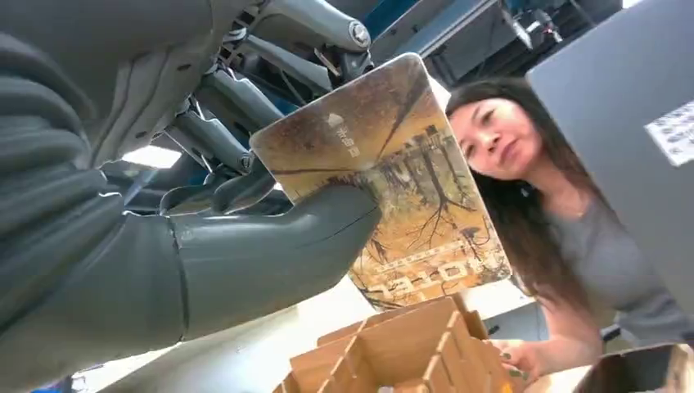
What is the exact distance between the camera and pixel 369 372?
30.9 centimetres

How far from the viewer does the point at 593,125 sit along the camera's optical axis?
0.22m

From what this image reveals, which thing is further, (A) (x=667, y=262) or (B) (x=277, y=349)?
(B) (x=277, y=349)

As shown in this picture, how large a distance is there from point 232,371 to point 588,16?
294.6cm

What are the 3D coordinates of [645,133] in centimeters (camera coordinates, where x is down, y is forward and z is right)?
(-4.1, 20.8, 17.3)

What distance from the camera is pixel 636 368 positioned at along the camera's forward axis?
14.54 inches

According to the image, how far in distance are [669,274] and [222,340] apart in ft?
2.72

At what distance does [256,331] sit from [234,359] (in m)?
0.10

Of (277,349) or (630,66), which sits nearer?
(630,66)

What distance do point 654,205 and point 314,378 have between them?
315 millimetres

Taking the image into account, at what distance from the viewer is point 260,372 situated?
0.73m

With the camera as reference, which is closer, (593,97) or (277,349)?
(593,97)

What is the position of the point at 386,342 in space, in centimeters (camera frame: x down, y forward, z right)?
(12.1, 30.4, 2.7)

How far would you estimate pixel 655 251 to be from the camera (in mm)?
211

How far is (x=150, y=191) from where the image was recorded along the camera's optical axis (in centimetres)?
304.5

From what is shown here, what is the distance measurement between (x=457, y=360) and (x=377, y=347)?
92 mm

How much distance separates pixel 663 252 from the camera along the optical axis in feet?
0.68

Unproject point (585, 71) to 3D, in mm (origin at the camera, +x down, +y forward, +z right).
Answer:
(-84, 224, 147)

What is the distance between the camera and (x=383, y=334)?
30.5cm

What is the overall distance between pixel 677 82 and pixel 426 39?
2324mm

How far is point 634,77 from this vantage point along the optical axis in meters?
0.21
